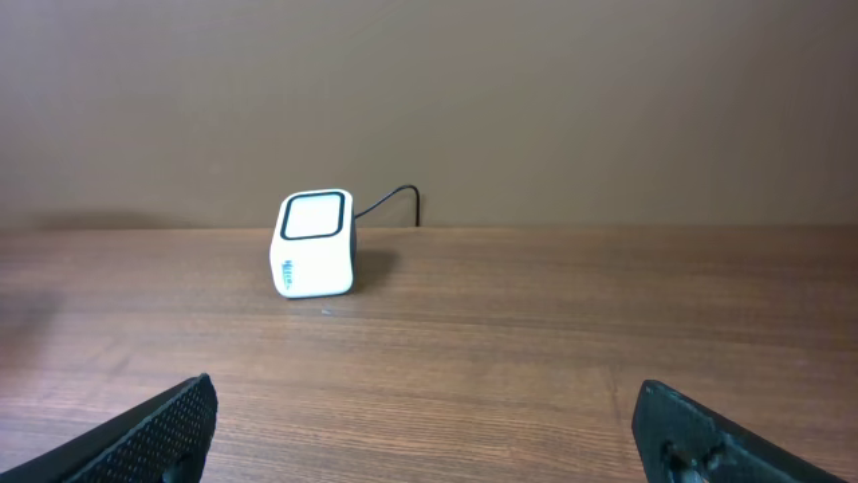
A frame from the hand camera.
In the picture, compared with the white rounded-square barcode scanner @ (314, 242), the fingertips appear lower.
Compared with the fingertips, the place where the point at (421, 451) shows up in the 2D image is lower.
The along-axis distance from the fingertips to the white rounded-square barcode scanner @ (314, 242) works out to 366 millimetres.
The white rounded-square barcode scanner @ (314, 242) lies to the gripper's left.
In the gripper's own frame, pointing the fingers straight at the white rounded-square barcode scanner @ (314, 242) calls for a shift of 125 millimetres to the left and 131 millimetres down.
